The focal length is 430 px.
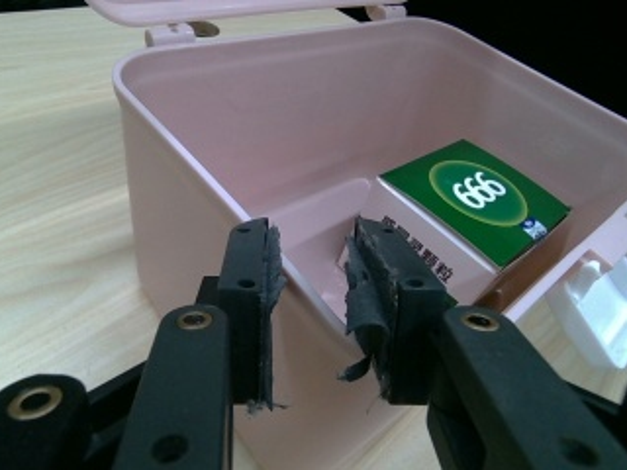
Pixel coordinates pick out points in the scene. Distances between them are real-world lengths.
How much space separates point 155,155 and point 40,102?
26.9cm

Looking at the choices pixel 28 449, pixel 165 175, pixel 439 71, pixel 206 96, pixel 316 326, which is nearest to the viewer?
pixel 28 449

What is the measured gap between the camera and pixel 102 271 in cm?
23.5

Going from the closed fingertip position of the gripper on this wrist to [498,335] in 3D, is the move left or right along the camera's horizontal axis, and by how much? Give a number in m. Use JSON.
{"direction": "right", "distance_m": 0.029}

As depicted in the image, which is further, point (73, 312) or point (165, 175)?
point (73, 312)

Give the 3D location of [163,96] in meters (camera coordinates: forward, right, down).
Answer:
(0.178, -0.065, -0.060)

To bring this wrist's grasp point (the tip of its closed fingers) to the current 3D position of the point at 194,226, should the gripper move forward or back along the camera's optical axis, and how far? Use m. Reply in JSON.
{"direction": "forward", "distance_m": 0.018}

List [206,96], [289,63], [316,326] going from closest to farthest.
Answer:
1. [316,326]
2. [206,96]
3. [289,63]

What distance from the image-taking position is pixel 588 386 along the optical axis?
0.268 meters

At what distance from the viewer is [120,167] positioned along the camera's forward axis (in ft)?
0.974

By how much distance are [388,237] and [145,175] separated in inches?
4.05

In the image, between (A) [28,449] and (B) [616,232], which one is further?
(B) [616,232]

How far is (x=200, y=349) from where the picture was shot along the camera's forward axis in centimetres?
6.1

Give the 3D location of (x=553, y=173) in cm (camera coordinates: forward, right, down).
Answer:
(25.5, 13.6, -3.5)

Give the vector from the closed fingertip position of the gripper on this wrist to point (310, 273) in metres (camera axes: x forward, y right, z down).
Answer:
(0.154, -0.002, 0.016)

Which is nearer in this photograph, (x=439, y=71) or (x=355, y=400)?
(x=355, y=400)

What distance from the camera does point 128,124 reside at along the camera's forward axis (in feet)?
0.481

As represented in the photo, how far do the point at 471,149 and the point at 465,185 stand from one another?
3.9cm

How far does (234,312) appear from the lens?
0.073 m

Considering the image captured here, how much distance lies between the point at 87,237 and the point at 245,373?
21.5 centimetres

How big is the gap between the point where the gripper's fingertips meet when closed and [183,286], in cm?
8.4

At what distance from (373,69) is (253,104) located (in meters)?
0.090

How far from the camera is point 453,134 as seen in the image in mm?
289

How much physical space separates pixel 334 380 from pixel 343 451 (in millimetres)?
57

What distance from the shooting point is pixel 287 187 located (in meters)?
0.289

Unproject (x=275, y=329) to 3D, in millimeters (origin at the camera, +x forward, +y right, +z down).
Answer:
(106, -10, 24)

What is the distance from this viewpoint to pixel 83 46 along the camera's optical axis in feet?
1.319
